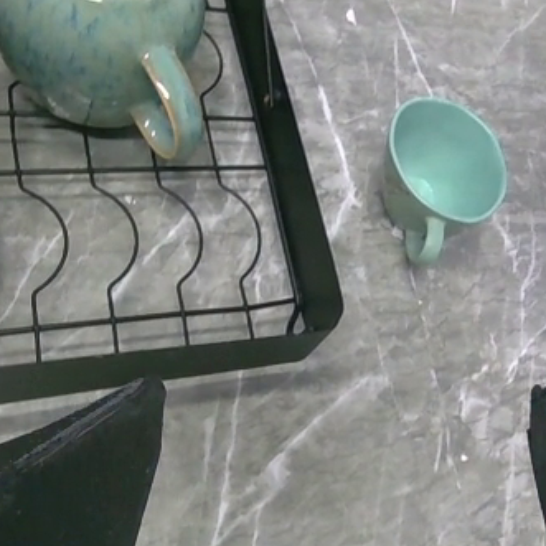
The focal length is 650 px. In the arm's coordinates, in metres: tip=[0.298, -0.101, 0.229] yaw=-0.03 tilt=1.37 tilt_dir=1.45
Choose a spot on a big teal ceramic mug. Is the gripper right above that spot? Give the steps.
Big teal ceramic mug: at (93, 4)
Where the gripper would land: (186, 530)
Gap right in the picture ≈ -0.091 m
Gap up in the picture ≈ 0.206 m
Picture right, in the arm's axes = (cos(yaw), sin(yaw)) = (cos(-0.03), sin(-0.03)) = (1.000, -0.030)
Picture up, in the arm's axes = (-sin(yaw), cos(yaw)) = (0.030, 1.000)
Move = gap right × picture right + gap up × picture up = -0.091 × (1.000, -0.030) + 0.206 × (0.030, 1.000) = (-0.085, 0.209) m
Goal = tip + move = (0.298, -0.101) + (-0.085, 0.209) = (0.213, 0.108) m
Length of the move = √((-0.085)² + 0.209²) = 0.226 m
Lined up (within 0.02 m)? 0.226 ≥ 0.02, so no
